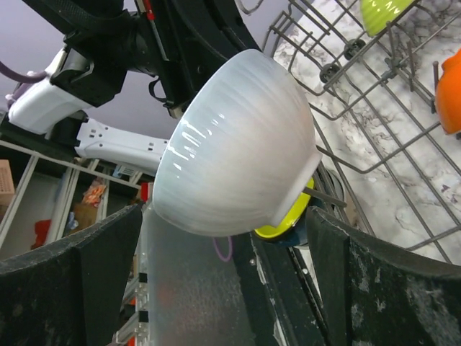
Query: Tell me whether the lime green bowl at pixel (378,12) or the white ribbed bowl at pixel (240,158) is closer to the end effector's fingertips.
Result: the white ribbed bowl
